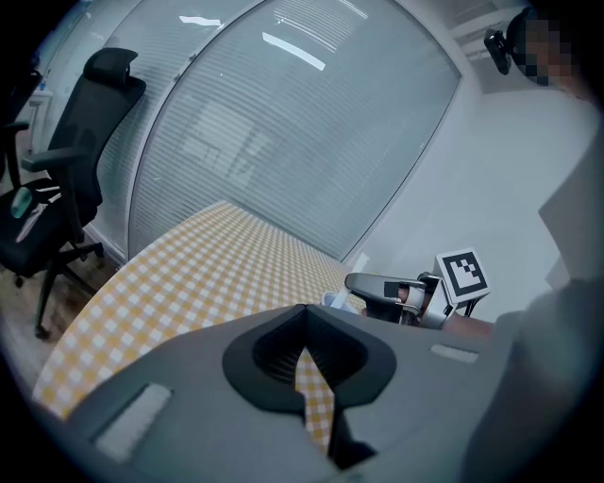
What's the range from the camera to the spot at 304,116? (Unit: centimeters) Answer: 43.3 centimeters.
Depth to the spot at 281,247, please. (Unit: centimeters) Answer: 42.8 centimeters.
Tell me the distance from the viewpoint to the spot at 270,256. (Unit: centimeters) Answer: 34.5 centimeters.
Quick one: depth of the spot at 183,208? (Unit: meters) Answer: 0.488 meters.
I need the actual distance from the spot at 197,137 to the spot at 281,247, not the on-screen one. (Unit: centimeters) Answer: 53.1 centimeters.
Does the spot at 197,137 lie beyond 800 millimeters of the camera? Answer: No.
